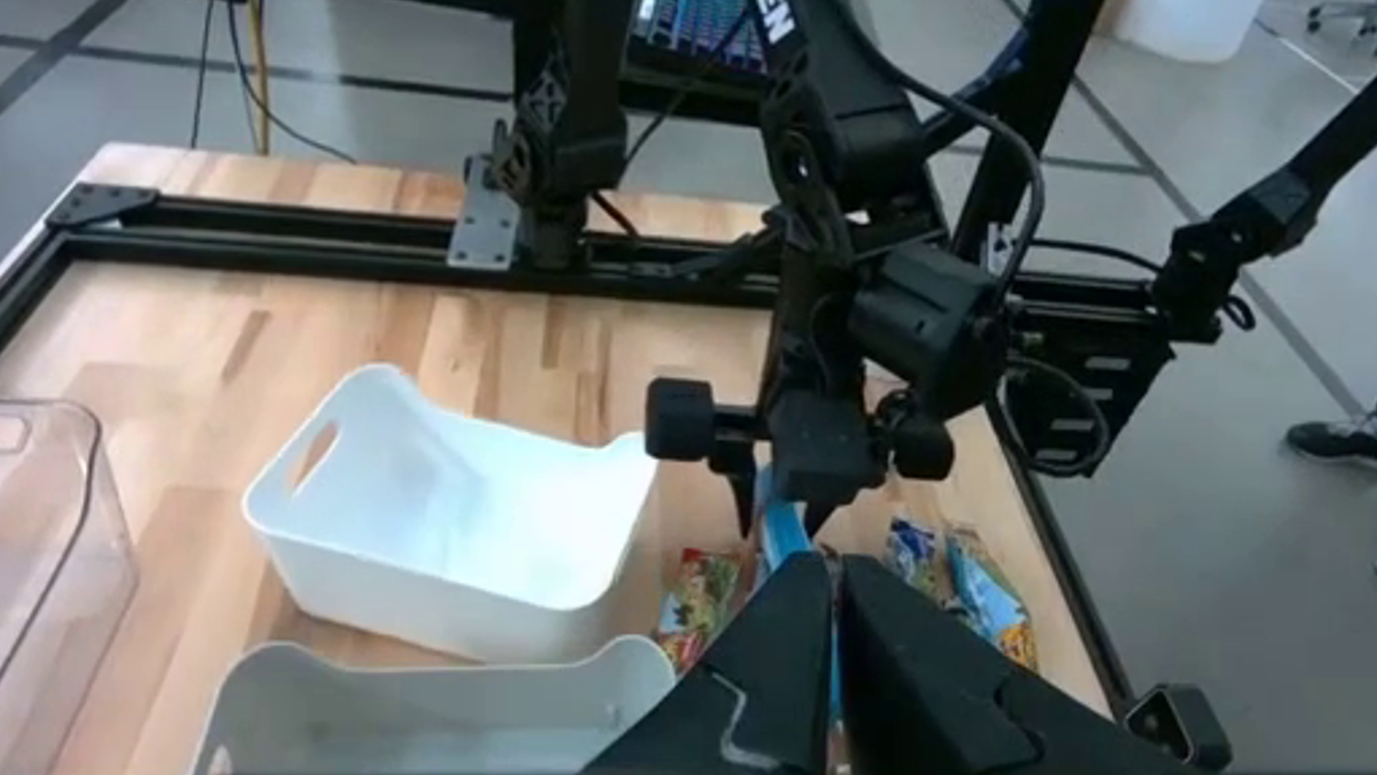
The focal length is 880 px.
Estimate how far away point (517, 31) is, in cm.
92.9
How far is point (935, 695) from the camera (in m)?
0.069
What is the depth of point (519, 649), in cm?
44.6
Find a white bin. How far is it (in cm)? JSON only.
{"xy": [449, 527], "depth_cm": 53.4}
